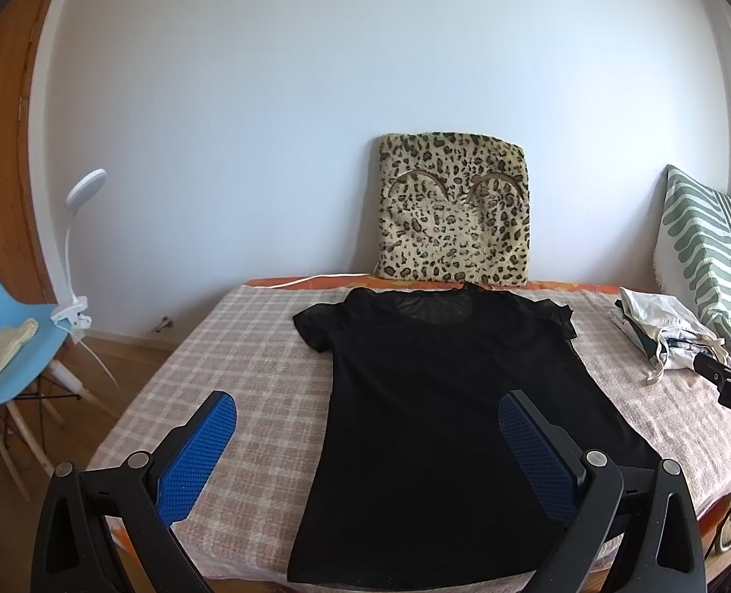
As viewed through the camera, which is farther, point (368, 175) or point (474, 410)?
point (368, 175)

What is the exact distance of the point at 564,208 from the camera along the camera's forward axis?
70.9 cm

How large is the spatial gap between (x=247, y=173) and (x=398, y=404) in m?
0.724

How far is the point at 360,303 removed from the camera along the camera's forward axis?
1.962ft

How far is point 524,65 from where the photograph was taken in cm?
56.4

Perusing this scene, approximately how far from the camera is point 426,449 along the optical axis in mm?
301

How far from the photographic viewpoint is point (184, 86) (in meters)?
0.665

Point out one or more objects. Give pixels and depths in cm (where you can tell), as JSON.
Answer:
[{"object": "black short-sleeved T-shirt", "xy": [440, 402], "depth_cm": 36.3}, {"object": "blue chair", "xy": [27, 313]}, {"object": "checked bed cover", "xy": [252, 351], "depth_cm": 49.7}]

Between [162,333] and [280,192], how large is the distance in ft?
2.508

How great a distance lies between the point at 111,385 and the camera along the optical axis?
0.870 meters

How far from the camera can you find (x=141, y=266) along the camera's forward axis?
0.939 m

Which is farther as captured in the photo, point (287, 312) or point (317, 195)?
point (317, 195)

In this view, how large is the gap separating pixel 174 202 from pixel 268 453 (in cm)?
86.1

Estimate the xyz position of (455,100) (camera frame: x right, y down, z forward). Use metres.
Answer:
(0.220, -0.484, 0.637)

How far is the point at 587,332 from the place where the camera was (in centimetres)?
48.8

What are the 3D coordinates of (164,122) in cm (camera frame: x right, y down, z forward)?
(-63.1, -55.0, 71.7)

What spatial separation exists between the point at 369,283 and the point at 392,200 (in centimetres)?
20.4
